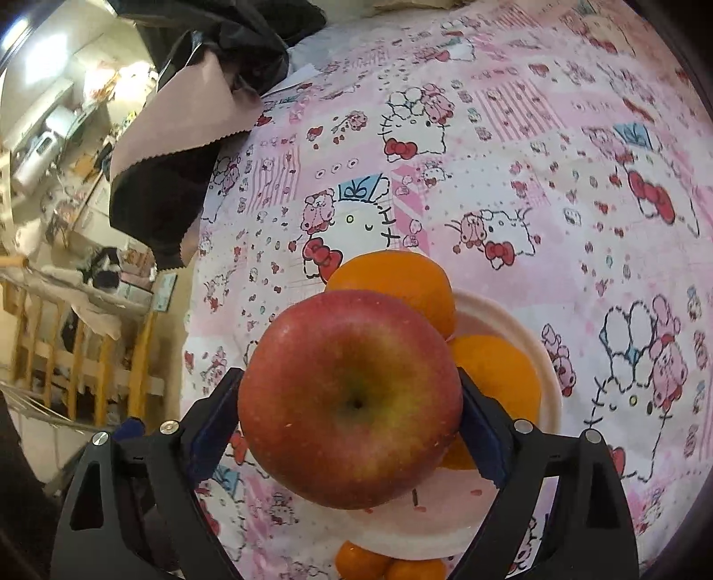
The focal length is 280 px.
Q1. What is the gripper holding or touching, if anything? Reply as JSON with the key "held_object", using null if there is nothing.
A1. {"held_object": "apple"}

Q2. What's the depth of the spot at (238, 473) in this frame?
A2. 22.6 centimeters

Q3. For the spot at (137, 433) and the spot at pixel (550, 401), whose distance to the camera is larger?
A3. The spot at (137, 433)

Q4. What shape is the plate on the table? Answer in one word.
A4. Round

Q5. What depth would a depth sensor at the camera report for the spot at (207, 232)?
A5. 37.9 centimeters

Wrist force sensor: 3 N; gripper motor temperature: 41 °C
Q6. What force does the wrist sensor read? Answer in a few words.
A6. 3 N

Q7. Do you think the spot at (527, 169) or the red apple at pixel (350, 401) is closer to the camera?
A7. The red apple at pixel (350, 401)

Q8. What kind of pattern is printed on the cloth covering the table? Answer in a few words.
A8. Pink and white cartoon characters

